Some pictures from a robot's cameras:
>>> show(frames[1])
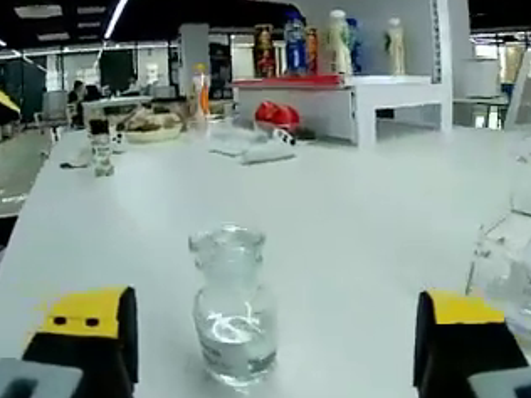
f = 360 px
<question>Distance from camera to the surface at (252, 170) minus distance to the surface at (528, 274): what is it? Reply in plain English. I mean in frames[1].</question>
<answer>Depth-wise, the surface at (252, 170) exceeds the surface at (528, 274) by 491 millimeters.</answer>
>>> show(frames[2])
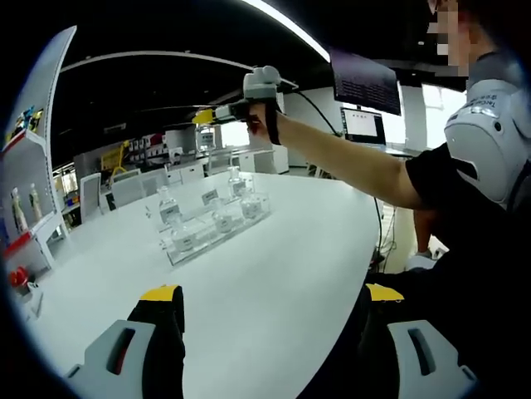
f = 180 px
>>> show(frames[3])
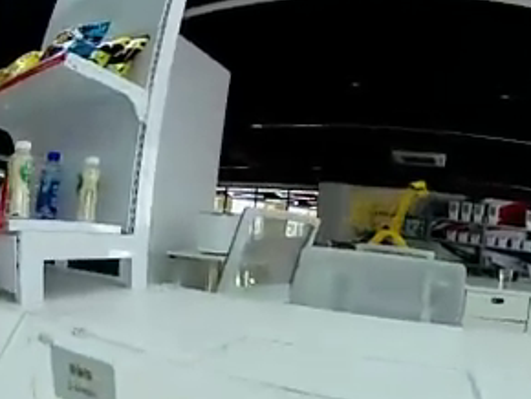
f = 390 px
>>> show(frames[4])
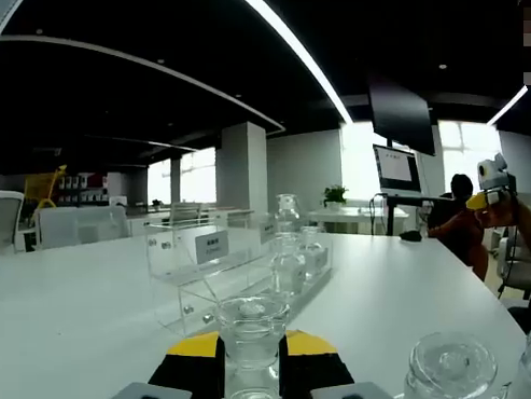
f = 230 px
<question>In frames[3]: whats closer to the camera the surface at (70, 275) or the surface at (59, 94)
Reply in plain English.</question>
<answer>Between the surface at (59, 94) and the surface at (70, 275), the nearer to the camera turns out to be the surface at (59, 94).</answer>
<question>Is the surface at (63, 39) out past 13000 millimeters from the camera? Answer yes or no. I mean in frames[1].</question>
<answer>No.</answer>
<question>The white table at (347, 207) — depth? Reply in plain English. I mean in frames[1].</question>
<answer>The distance from the camera to the white table at (347, 207) is 464 millimeters.</answer>
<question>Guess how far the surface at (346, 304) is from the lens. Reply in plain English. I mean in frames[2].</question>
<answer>The distance between the lens and the surface at (346, 304) is 216 millimeters.</answer>
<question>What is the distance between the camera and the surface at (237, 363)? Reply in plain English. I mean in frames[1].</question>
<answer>The depth of the surface at (237, 363) is 183 millimeters.</answer>
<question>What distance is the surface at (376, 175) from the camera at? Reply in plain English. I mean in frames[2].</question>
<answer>The surface at (376, 175) lies at roughly 283 millimeters from the camera.</answer>
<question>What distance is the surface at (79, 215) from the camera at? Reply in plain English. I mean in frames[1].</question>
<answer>The surface at (79, 215) is at a depth of 445 millimeters.</answer>
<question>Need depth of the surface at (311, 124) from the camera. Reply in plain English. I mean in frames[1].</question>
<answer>The depth of the surface at (311, 124) is 962 millimeters.</answer>
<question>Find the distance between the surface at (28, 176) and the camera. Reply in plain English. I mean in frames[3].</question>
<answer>The surface at (28, 176) sits 768 millimeters from the camera.</answer>
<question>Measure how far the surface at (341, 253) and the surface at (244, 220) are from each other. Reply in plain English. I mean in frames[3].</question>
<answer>As the crow flies, the surface at (341, 253) to the surface at (244, 220) is 411 millimeters.</answer>
